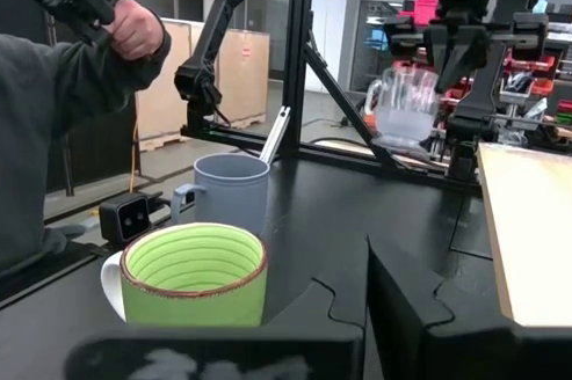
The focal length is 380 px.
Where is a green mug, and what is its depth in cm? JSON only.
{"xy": [185, 279], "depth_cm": 27.1}
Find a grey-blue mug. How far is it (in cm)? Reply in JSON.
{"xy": [229, 188], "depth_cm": 42.6}
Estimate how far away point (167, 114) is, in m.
3.008
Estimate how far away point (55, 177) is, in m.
2.234
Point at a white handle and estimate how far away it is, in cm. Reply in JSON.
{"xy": [110, 268], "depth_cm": 27.0}
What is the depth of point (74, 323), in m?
0.341
